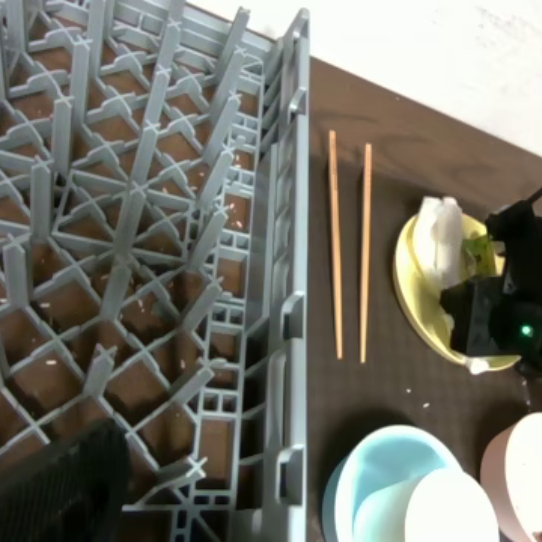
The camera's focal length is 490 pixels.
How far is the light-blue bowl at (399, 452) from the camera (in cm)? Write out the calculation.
Real span ≈ 10.0 cm
Opposite edges: (323, 513), (434, 438)
Span in the image = √((434 - 323)² + (513 - 438)²) = 134 px
Distance = focal length · real span / span in the image = 490 · 10.0 / 134 = 36.6 cm
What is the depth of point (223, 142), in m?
0.404
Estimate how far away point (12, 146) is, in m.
0.353
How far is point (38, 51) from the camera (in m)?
0.395
